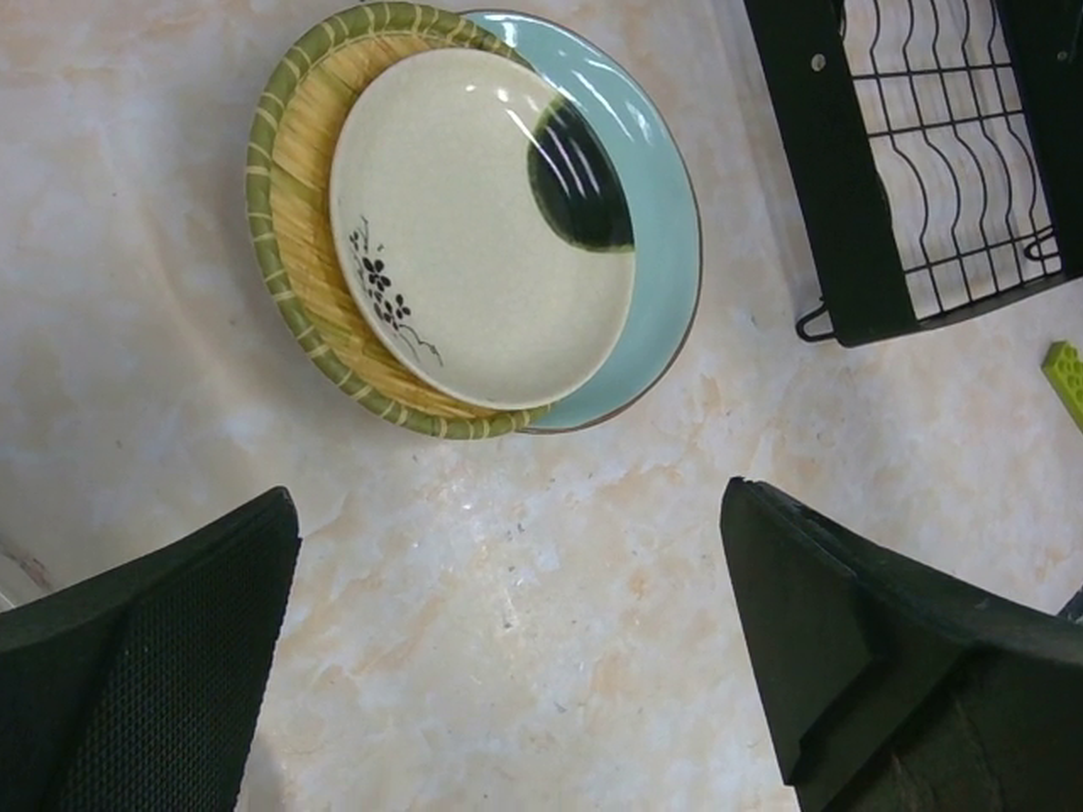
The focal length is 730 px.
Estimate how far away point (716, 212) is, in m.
0.424
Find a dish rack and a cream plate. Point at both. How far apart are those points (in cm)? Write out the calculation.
Dish rack: pixel (938, 93), depth ≈ 50.6 cm
Cream plate: pixel (474, 190), depth ≈ 31.8 cm
Difference across the image ≈ 33.7 cm
Depth difference = 50.6 − 31.8 = 18.8 cm
Straight-line distance = √(difference across the image² + depth difference²) = √(33.7² + 18.8²) = 38.6 cm
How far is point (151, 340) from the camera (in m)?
0.280
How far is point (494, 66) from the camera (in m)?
0.311
